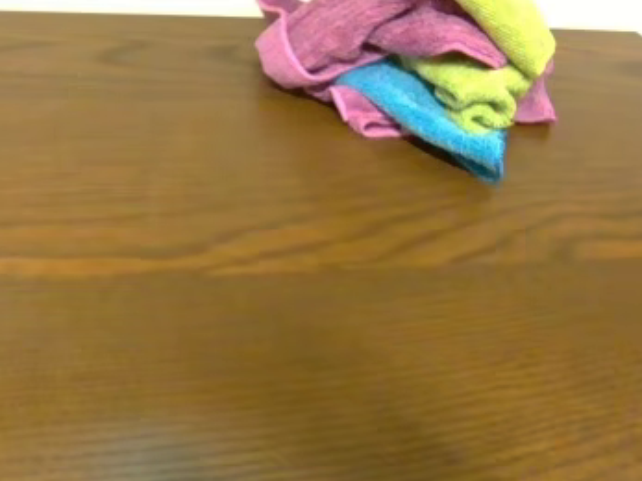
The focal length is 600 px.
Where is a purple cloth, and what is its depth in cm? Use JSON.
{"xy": [326, 36], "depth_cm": 42.1}
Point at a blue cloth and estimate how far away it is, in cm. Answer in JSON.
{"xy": [383, 82], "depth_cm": 42.1}
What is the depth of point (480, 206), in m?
0.39
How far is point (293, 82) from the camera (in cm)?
44.2
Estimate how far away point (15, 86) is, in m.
0.44
